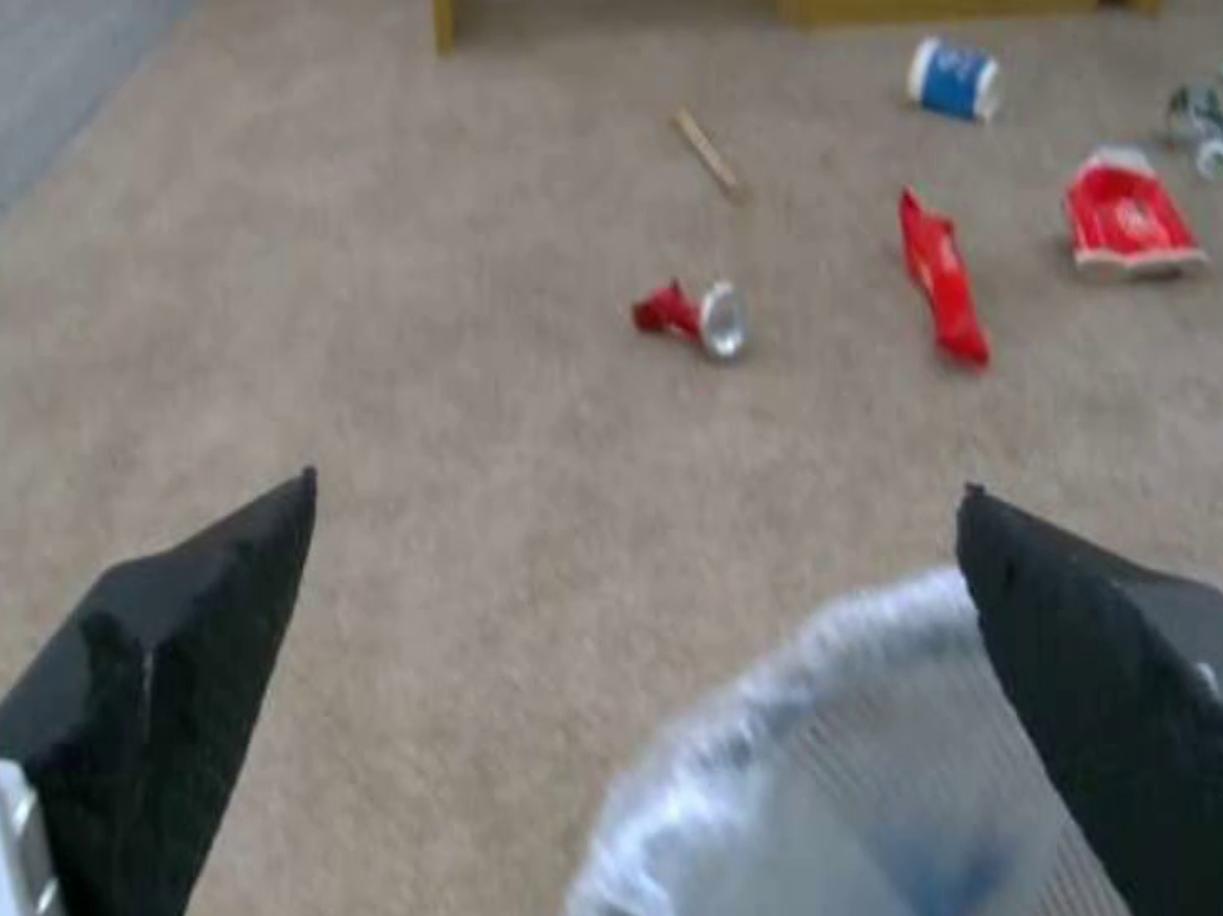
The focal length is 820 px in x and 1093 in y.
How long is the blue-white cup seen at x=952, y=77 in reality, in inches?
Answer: 5.2 inches.
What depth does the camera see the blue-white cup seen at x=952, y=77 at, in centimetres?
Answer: 121.3 centimetres.
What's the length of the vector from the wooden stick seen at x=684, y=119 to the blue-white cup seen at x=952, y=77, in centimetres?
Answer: 40.5 centimetres.
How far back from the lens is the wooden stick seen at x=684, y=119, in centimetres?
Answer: 120.6 centimetres.
